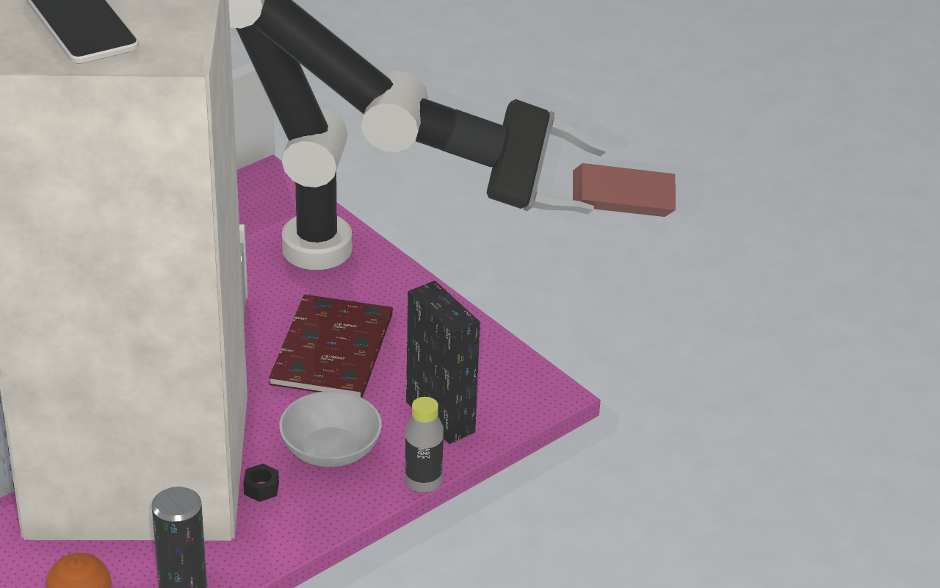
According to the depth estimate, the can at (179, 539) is 2.21 meters from the camera.
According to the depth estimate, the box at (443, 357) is 2.43 meters from the camera.
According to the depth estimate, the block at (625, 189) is 2.65 meters from the camera.
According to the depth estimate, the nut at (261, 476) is 2.43 meters from the camera.
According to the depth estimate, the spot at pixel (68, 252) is 2.10 meters from the camera.
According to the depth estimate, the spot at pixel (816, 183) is 4.62 meters from the camera.
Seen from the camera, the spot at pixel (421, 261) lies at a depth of 4.35 meters.
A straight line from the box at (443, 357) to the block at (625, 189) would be 0.38 meters long.
